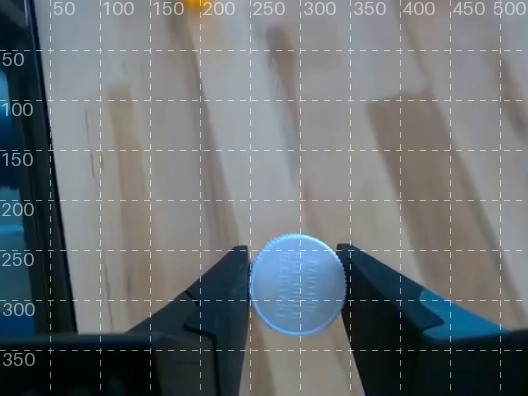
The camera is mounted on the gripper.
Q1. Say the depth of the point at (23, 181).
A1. 20.8 centimeters.

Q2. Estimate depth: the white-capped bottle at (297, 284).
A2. 8.9 centimeters.

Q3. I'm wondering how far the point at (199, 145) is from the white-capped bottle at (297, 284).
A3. 13.7 centimeters.

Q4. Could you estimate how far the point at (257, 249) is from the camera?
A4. 19.5 centimeters.

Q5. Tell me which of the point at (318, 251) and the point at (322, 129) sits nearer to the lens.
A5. The point at (318, 251).

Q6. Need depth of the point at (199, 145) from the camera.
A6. 20.8 centimeters.

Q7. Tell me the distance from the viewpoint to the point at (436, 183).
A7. 19.8 centimeters.

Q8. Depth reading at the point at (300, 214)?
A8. 19.8 centimeters.

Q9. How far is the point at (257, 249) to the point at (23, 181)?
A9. 14.4 centimeters.

